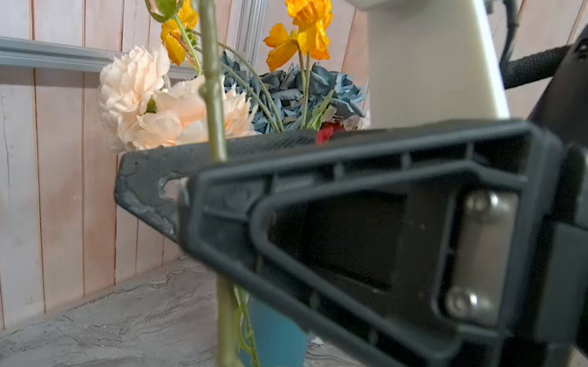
Question: Does point <162, 8> or point <371, 6> sit farther from the camera?
Answer: Point <162, 8>

Question: Find the distance between point <66, 16> and point <371, 6>. (in metres)
Answer: Around 0.535 m

Question: nearer the camera? point <22, 218> or point <573, 69>
Answer: Point <573, 69>

Question: checking depth order, point <66, 16> or point <131, 290> nearer the camera?
Answer: Point <66, 16>

Question: What's the depth of point <21, 360> in this frame? (in metres)
Answer: Around 0.459 m

Question: How far is point <21, 360> away from point <573, 69>? (in metres)
Answer: Around 0.613 m

